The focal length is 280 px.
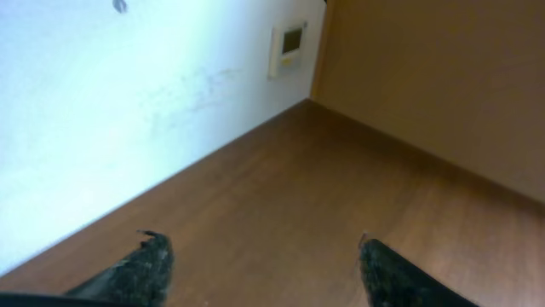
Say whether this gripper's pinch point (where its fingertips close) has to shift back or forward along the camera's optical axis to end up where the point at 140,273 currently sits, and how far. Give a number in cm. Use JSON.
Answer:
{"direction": "back", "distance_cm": 2.3}

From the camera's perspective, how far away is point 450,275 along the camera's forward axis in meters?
0.473

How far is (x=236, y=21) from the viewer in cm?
53.1

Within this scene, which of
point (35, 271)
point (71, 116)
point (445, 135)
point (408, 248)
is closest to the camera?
point (71, 116)

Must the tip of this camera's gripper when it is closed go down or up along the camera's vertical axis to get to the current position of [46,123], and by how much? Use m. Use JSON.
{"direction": "up", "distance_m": 0.074}

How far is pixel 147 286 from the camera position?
0.252 feet

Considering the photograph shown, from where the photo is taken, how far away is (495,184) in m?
0.677

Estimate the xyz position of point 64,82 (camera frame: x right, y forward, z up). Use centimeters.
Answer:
(-26.7, 35.1, 9.2)

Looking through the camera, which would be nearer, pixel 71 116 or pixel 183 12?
pixel 71 116

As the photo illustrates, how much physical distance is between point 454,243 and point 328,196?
25.3cm

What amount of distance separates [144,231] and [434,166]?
0.689 meters

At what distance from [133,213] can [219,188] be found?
0.164m

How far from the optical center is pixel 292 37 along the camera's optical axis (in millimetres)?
691

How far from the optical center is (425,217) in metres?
0.569

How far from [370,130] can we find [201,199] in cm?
53.0

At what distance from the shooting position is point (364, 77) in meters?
0.777

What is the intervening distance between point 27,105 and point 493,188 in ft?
2.989

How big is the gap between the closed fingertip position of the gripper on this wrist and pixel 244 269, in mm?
382

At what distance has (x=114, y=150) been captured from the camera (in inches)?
17.80

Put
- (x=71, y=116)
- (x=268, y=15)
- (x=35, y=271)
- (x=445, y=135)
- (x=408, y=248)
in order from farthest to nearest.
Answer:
(x=445, y=135) → (x=268, y=15) → (x=408, y=248) → (x=35, y=271) → (x=71, y=116)

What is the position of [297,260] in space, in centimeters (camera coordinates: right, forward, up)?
(4.1, 46.6, -18.0)

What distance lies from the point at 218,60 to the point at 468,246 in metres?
0.601

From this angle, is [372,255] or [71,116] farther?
[71,116]

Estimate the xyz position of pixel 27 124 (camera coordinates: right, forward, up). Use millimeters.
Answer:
(-305, 340, 36)

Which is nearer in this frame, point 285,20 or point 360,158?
point 285,20

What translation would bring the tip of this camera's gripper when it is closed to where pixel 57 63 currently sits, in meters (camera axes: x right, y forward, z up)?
(-0.264, 0.241, 0.145)

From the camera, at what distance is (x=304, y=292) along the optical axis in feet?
1.395
